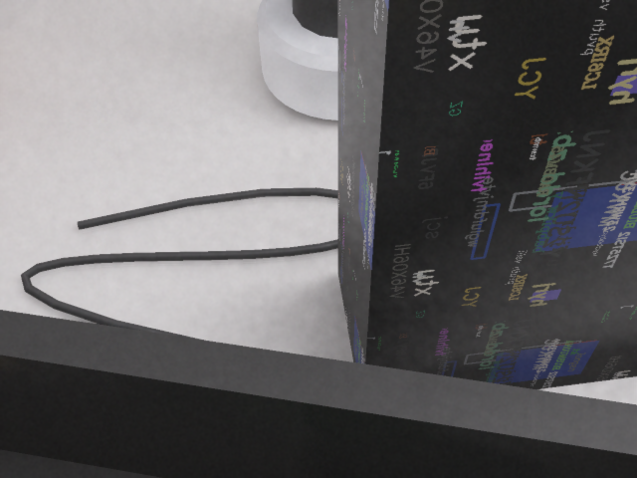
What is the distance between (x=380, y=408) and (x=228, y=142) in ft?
0.594

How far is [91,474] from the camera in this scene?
0.754 feet

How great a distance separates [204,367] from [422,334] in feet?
0.213

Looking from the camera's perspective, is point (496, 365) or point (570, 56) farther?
point (496, 365)

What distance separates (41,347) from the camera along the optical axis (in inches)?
6.90

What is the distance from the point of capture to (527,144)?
14.8 cm

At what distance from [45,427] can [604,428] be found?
14.9cm

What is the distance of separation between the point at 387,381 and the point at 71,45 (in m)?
0.267

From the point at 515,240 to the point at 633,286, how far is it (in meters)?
0.047

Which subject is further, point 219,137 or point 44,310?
point 219,137

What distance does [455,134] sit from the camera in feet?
0.470

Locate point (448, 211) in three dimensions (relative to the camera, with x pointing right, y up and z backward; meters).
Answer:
(0.028, 0.006, -0.162)

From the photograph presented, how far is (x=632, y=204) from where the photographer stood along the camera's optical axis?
0.555 feet

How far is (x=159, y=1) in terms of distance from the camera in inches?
14.96

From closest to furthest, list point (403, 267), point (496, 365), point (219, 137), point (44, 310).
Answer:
1. point (403, 267)
2. point (496, 365)
3. point (44, 310)
4. point (219, 137)

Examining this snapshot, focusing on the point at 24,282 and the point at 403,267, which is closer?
the point at 403,267

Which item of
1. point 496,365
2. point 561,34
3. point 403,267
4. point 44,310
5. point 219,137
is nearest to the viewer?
point 561,34

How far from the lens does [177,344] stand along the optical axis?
0.175 meters

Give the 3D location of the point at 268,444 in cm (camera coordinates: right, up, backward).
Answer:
(-1.3, -5.3, -19.0)

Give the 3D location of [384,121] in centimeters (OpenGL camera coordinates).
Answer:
(1.2, 2.2, -13.8)

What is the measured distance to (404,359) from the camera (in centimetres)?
21.6

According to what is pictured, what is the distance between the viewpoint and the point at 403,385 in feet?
0.549

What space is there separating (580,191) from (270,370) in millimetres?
80
